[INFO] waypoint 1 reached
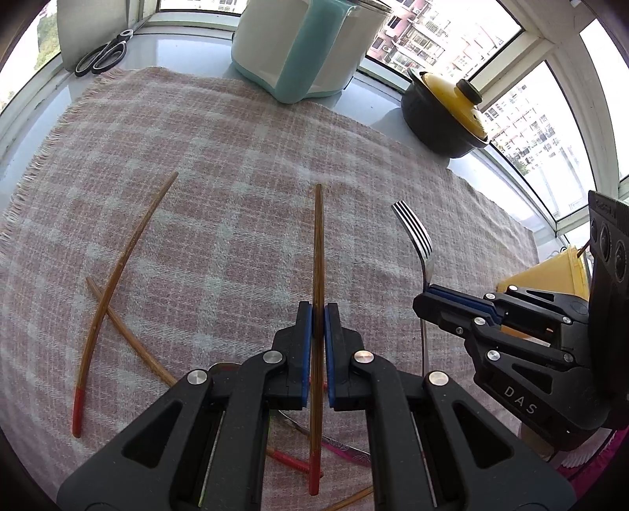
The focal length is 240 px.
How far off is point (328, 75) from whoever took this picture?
225 mm

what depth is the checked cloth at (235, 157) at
191 mm

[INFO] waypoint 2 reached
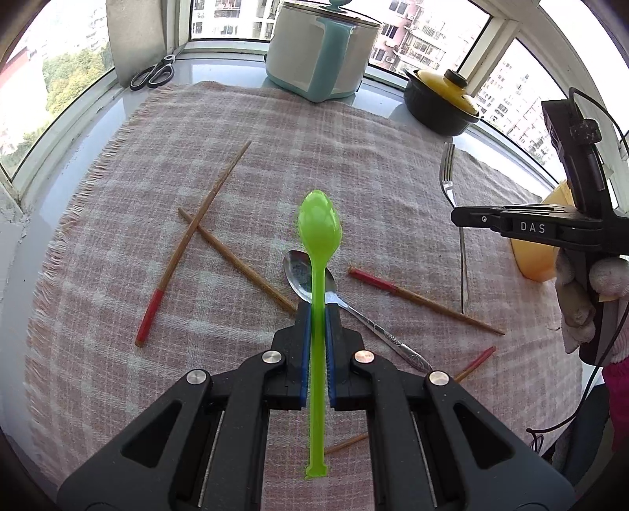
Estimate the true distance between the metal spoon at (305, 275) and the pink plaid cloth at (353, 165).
155 mm

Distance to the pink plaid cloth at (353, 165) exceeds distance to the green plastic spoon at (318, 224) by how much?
144 mm

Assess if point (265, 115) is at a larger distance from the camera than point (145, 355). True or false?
true

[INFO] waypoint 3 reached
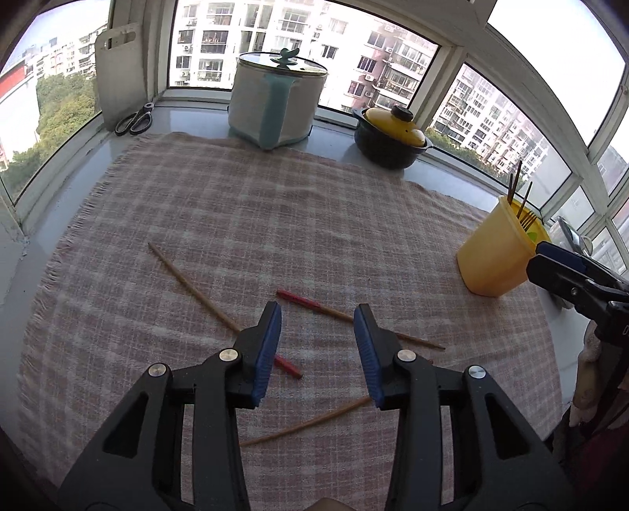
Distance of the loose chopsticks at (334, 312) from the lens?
250 mm

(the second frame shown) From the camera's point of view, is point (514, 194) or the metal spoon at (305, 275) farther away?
point (514, 194)

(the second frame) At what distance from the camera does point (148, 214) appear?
184 mm

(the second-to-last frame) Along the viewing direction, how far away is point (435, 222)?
266 mm

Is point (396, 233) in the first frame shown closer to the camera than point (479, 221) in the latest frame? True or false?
true

